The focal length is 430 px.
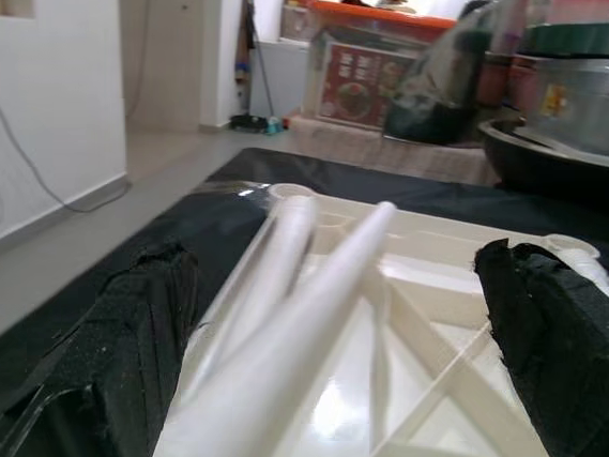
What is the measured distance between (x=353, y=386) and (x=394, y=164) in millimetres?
854

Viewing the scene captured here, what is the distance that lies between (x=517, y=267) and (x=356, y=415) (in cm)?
20.6

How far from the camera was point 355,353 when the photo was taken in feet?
1.03

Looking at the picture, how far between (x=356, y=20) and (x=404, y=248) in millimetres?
752

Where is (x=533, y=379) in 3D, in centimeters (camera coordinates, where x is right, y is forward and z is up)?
(4.2, 8.2, -2.8)

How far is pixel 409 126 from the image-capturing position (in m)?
1.04

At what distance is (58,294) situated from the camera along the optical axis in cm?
34.3

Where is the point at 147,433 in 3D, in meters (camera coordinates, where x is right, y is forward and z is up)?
(-0.027, 0.075, -0.035)

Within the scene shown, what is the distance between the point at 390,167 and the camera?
1080mm

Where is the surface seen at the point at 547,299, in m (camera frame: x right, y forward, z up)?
(0.044, 0.079, -0.013)

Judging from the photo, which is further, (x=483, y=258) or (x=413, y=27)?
(x=413, y=27)

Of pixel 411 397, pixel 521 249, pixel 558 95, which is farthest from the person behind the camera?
pixel 558 95

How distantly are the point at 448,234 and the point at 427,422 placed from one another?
9.72 inches

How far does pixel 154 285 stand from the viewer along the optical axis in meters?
0.08

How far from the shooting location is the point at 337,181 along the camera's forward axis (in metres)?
0.67

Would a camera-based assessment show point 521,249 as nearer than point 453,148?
Yes

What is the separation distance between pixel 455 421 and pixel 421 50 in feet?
3.02

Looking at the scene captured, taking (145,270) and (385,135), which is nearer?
(145,270)

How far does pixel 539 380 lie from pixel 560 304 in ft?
0.05

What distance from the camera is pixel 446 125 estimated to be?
1.05m

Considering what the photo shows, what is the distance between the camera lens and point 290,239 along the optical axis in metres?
0.39

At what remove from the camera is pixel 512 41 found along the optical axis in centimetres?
101.5

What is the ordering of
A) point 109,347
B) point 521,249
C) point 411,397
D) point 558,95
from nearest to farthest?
point 109,347 → point 521,249 → point 411,397 → point 558,95
